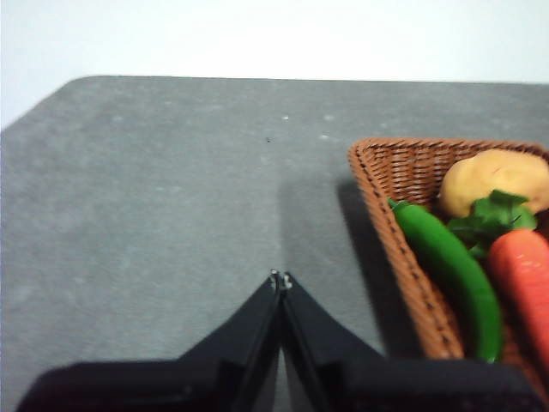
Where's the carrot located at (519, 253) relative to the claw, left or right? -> right
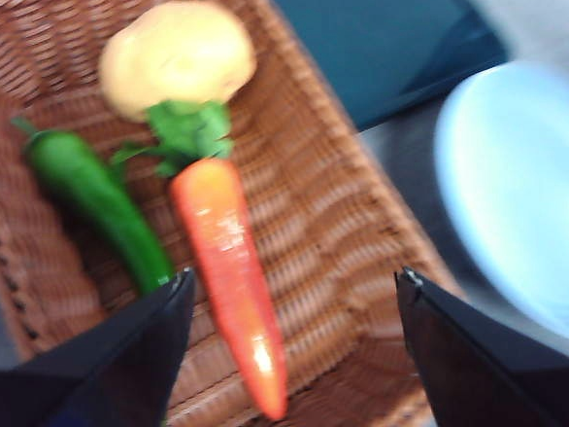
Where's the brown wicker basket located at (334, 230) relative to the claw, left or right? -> right
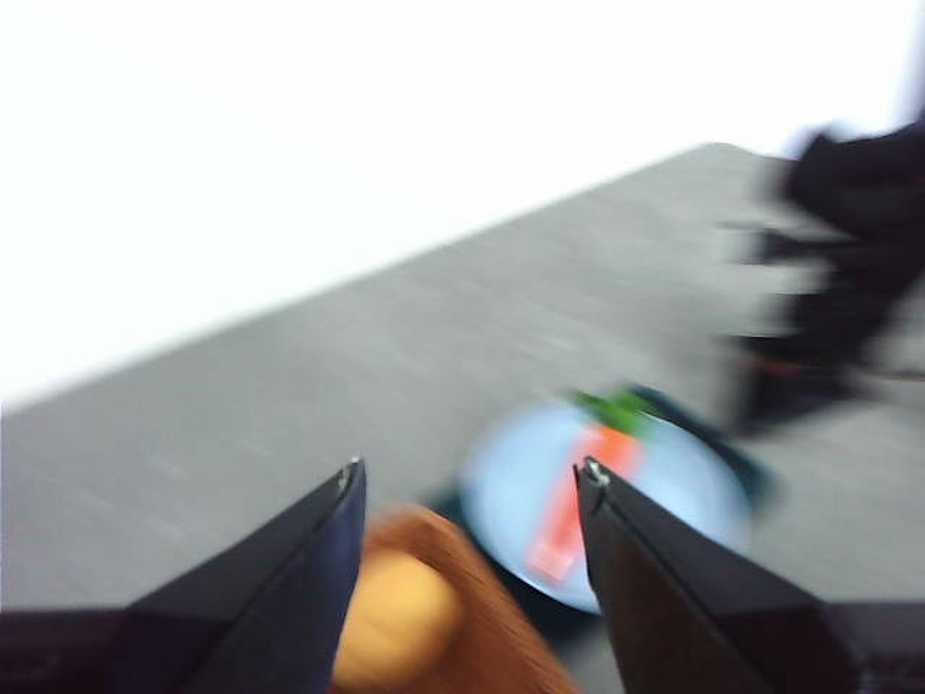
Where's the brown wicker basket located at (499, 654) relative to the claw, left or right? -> right
